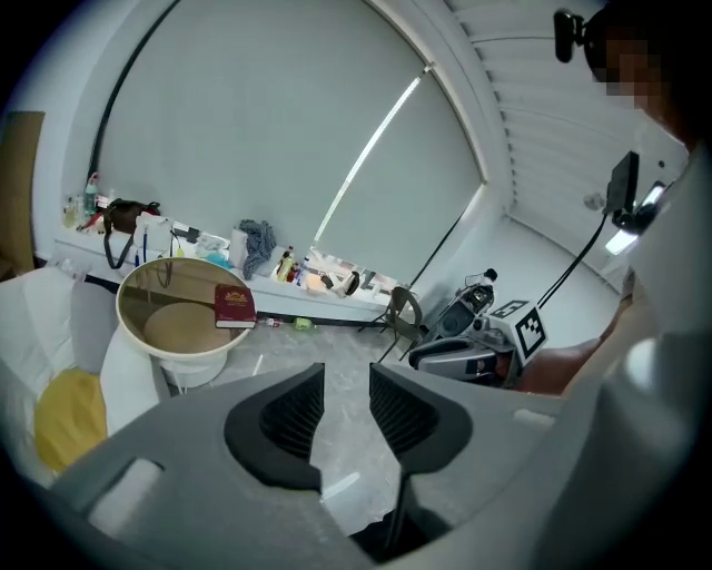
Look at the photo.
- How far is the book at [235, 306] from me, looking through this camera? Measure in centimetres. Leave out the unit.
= 60.7
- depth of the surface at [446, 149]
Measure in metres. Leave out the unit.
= 1.355
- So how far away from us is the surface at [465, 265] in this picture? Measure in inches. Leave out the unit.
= 98.9
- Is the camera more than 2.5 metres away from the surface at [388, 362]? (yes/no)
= No.
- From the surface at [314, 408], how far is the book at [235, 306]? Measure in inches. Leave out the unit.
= 27.4
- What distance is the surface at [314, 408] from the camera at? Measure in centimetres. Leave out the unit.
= 9.4
